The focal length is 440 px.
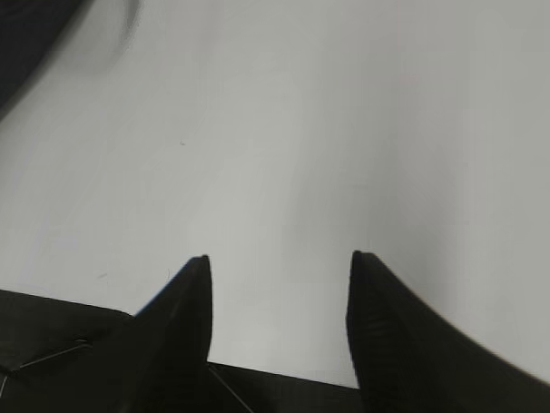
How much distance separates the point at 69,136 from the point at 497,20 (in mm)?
392

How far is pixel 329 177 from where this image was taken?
372mm

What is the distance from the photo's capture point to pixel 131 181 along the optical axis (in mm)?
380

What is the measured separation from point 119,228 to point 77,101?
12.3 cm

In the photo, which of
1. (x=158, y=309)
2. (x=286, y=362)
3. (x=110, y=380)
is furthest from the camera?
(x=286, y=362)

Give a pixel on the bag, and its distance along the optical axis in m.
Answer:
(27, 39), 0.371 m

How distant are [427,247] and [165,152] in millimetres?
232

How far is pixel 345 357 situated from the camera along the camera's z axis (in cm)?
34.0

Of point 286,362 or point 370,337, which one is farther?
point 286,362

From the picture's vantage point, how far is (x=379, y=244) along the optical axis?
35.8 centimetres

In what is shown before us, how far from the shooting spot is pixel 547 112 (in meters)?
0.373

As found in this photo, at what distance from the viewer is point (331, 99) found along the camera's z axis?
0.387 m

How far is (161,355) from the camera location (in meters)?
0.076

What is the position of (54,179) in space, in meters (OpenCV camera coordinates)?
(-0.187, -0.023, 0.383)

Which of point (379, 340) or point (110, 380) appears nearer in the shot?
point (110, 380)

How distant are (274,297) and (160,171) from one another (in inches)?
5.64

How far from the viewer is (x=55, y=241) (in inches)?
14.61

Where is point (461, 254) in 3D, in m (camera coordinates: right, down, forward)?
(0.148, 0.038, 0.352)
